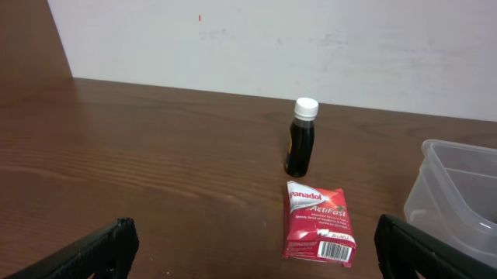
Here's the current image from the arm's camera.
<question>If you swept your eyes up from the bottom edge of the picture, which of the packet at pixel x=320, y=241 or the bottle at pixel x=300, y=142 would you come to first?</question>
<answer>the packet</answer>
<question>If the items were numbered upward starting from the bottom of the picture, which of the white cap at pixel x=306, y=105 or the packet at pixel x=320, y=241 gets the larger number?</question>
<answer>the white cap</answer>
